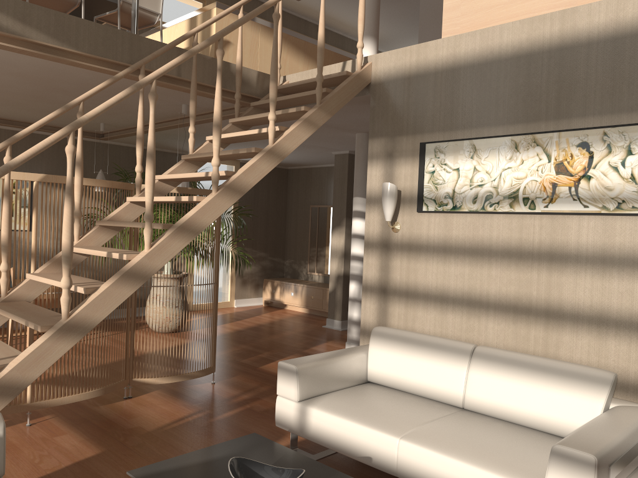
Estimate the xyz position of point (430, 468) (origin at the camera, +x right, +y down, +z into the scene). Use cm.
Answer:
(51, 104, 251)

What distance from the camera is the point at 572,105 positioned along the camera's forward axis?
3175 mm

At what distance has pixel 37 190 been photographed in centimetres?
356

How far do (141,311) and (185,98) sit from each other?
3.92 metres

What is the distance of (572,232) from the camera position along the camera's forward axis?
3.17 m

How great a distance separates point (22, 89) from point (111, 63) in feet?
5.09

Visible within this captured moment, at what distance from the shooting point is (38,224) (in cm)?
683

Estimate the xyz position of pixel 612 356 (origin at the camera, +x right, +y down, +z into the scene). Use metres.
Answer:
(1.60, 0.64, 3.01)

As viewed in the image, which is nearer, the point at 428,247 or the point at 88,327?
the point at 88,327

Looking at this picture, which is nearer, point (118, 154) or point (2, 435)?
point (2, 435)

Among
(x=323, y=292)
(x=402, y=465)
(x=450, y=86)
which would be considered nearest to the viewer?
(x=402, y=465)

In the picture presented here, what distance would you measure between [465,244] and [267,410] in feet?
6.17

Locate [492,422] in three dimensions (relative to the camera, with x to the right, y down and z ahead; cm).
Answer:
(90, 95, 287)

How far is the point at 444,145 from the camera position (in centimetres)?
374

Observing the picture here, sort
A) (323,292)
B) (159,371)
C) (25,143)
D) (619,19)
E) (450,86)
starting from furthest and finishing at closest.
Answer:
(323,292) → (25,143) → (159,371) → (450,86) → (619,19)

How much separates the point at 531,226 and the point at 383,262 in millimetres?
1141

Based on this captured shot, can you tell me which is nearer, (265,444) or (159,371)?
(265,444)

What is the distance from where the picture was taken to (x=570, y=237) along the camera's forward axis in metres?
3.17

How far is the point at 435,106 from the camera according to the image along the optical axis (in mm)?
3810

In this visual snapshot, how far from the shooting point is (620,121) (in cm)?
300

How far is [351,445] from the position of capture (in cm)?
284

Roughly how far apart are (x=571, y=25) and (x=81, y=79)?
11.7 feet

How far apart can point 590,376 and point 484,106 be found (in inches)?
69.9
